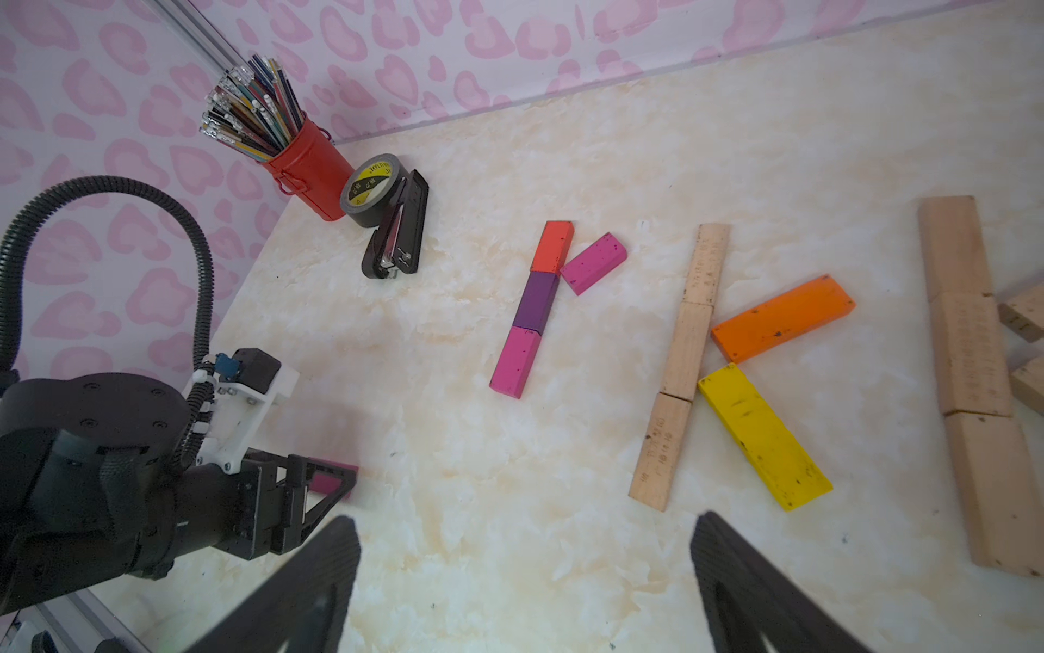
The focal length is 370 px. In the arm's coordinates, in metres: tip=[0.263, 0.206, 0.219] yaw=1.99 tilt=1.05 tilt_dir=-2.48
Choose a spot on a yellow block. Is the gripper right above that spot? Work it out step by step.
Yellow block: at (795, 481)
Spot straight below the gripper: (630, 554)
Error right in the picture ≈ 0.108 m
Error up in the picture ≈ 0.037 m
Picture right, in the arm's axes = (cos(yaw), sin(yaw)) = (cos(1.99), sin(1.99)) = (-0.407, 0.913)
Picture up, in the arm's axes = (-sin(yaw), cos(yaw)) = (-0.913, -0.407)
Move = error right · picture right + error up · picture up = 0.108 · (-0.407, 0.913) + 0.037 · (-0.913, -0.407) = (-0.078, 0.084) m
New position = tip + move = (0.263, 0.206) + (-0.078, 0.084) = (0.185, 0.290) m
Distance to move = √((-0.078)² + 0.084²) = 0.115 m
Lined up (within 0.02 m)? 0.115 ≥ 0.02, so no
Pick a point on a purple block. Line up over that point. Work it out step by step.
Purple block: at (538, 295)
Spot straight below the gripper: (630, 554)
Error right in the picture ≈ -0.055 m
Error up in the picture ≈ 0.207 m
Picture right, in the arm's axes = (cos(yaw), sin(yaw)) = (cos(1.99), sin(1.99)) = (-0.407, 0.913)
Picture up, in the arm's axes = (-sin(yaw), cos(yaw)) = (-0.913, -0.407)
Move = error right · picture right + error up · picture up = -0.055 · (-0.407, 0.913) + 0.207 · (-0.913, -0.407) = (-0.167, -0.134) m
New position = tip + move = (0.263, 0.206) + (-0.167, -0.134) = (0.096, 0.072) m
Distance to move = √((-0.167)² + (-0.134)²) = 0.214 m
Already lined up (within 0.02 m)? 0.214 ≥ 0.02, so no
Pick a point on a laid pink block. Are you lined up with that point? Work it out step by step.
Laid pink block: at (596, 262)
Spot straight below the gripper: (630, 554)
Error right in the picture ≈ 0.005 m, after correcting for the viewing angle (in raw pixels, the point is left of the landing spot)
Error up in the picture ≈ 0.229 m
Picture right, in the arm's axes = (cos(yaw), sin(yaw)) = (cos(1.99), sin(1.99)) = (-0.407, 0.913)
Picture up, in the arm's axes = (-sin(yaw), cos(yaw)) = (-0.913, -0.407)
Move = error right · picture right + error up · picture up = 0.005 · (-0.407, 0.913) + 0.229 · (-0.913, -0.407) = (-0.211, -0.089) m
New position = tip + move = (0.263, 0.206) + (-0.211, -0.089) = (0.052, 0.117) m
Distance to move = √((-0.211)² + (-0.089)²) = 0.229 m
Lined up (within 0.02 m)? 0.229 ≥ 0.02, so no
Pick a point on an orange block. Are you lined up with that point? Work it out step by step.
Orange block: at (817, 302)
Spot straight below the gripper: (630, 554)
Error right in the picture ≈ 0.157 m
Error up in the picture ≈ 0.149 m
Picture right, in the arm's axes = (cos(yaw), sin(yaw)) = (cos(1.99), sin(1.99)) = (-0.407, 0.913)
Picture up, in the arm's axes = (-sin(yaw), cos(yaw)) = (-0.913, -0.407)
Move = error right · picture right + error up · picture up = 0.157 · (-0.407, 0.913) + 0.149 · (-0.913, -0.407) = (-0.200, 0.083) m
New position = tip + move = (0.263, 0.206) + (-0.200, 0.083) = (0.063, 0.289) m
Distance to move = √((-0.200)² + 0.083²) = 0.217 m
Lined up (within 0.02 m)? 0.217 ≥ 0.02, so no
